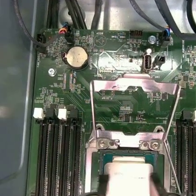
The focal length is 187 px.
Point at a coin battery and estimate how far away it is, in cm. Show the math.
Position in the image: (78, 57)
Opposite edges: (69, 48), (83, 69)
Size in pixels = √((83 − 69)² + (69 − 48)²) = 25 px
Physical size ≈ 2.3 cm
Depth = focal length × physical size / size in pixels = 187 × 2.3 / 25 = 17.2 cm
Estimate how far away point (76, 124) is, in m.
0.16
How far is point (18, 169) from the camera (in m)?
0.16
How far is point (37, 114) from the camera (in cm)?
15.4
